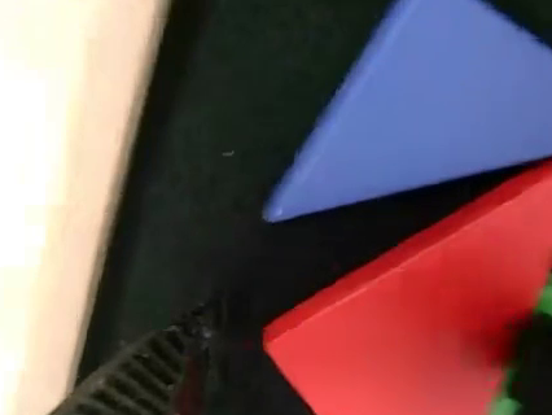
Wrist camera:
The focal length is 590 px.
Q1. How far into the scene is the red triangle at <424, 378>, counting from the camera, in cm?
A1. About 12 centimeters.

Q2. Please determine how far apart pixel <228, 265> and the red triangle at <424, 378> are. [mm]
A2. Best guess: 48 millimeters.

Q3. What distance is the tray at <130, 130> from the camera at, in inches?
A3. Roughly 4 inches.

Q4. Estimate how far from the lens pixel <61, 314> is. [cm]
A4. Pixel <61, 314> sits about 12 centimeters away.

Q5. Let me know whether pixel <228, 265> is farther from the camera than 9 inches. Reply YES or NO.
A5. NO

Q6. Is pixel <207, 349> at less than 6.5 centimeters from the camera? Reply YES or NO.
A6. NO

